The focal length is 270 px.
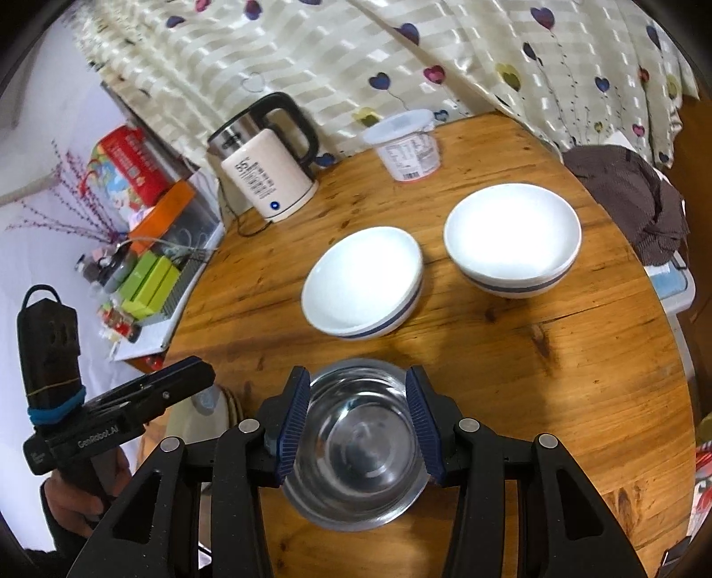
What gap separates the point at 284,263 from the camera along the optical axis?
0.424 metres

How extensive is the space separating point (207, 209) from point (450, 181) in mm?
783

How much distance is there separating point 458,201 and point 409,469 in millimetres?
303

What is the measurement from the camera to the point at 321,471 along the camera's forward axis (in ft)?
0.630

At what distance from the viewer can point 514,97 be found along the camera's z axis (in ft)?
1.351

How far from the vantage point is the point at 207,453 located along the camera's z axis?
2.59 inches

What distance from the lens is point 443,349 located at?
217 millimetres

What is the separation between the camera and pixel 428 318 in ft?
0.792

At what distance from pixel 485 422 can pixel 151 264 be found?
0.798 meters

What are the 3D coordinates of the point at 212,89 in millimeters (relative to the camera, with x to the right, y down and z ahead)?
(-332, -496, 427)

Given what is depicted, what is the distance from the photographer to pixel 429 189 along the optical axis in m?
0.358

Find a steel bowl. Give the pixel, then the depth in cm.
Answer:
(356,449), 19.9 cm

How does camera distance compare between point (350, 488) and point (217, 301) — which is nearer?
point (350, 488)

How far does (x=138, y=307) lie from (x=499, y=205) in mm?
835

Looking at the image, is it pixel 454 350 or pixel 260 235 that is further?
pixel 260 235

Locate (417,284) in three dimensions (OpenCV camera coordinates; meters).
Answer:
(0.045, -0.013, 0.197)

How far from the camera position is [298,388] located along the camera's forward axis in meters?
0.101

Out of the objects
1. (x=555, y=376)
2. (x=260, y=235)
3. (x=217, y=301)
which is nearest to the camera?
(x=555, y=376)
